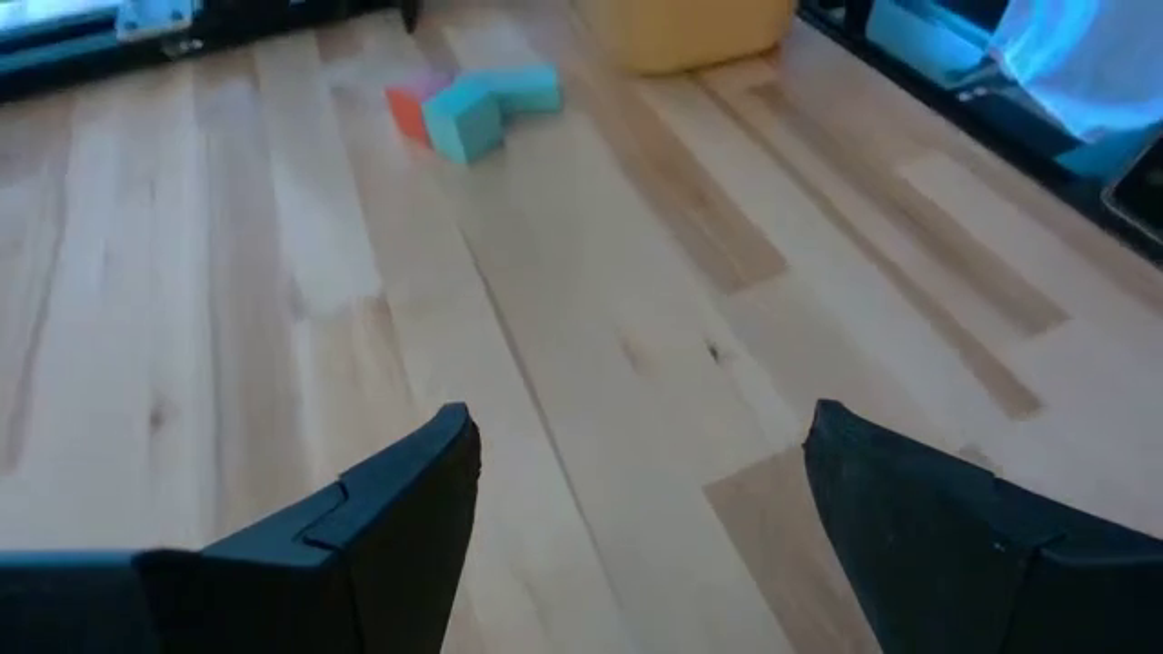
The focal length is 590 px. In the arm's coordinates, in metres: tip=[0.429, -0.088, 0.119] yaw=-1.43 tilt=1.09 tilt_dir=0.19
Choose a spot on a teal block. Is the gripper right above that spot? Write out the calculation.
Teal block: at (462, 109)
Going straight down, the gripper lands at: (655, 614)
Offset right in the image ~ -0.082 m
Offset up in the image ~ 0.240 m
Image right, in the arm's axes = (cos(yaw), sin(yaw)) = (cos(-1.43), sin(-1.43)) = (0.140, -0.990)
Image up, in the arm's axes = (-sin(yaw), cos(yaw)) = (0.990, 0.140)
Move = offset right * image right + offset up * image up = -0.082 * (0.140, -0.990) + 0.240 * (0.990, 0.140) = (0.226, 0.115) m
Goal = tip + move = (0.429, -0.088) + (0.226, 0.115) = (0.655, 0.027) m
Length of the move = sqrt(0.226**2 + 0.115**2) = 0.254 m
Lined up (within 0.02 m)? 0.254 >= 0.02, so no
